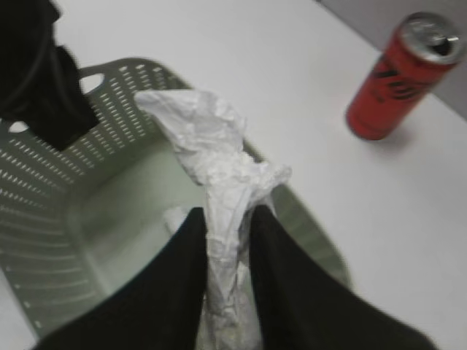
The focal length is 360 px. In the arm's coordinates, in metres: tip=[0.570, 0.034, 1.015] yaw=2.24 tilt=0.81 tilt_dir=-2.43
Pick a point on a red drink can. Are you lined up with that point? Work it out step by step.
Red drink can: at (398, 76)
Spot straight below the gripper: (231, 236)
Error right in the picture: about 0.144 m
Error up in the picture: about 0.166 m
Picture right, in the arm's axes = (cos(yaw), sin(yaw)) = (cos(2.24), sin(2.24)) = (-0.620, 0.784)
Picture up, in the arm's axes = (-sin(yaw), cos(yaw)) = (-0.784, -0.620)
Move = error right * picture right + error up * picture up = 0.144 * (-0.620, 0.784) + 0.166 * (-0.784, -0.620) = (-0.219, 0.010) m
New position = tip + move = (0.570, 0.034) + (-0.219, 0.010) = (0.351, 0.044) m
Length of the move = sqrt((-0.219)^2 + 0.010^2) = 0.219 m
Lined up (within 0.02 m)? 0.219 >= 0.02, so no
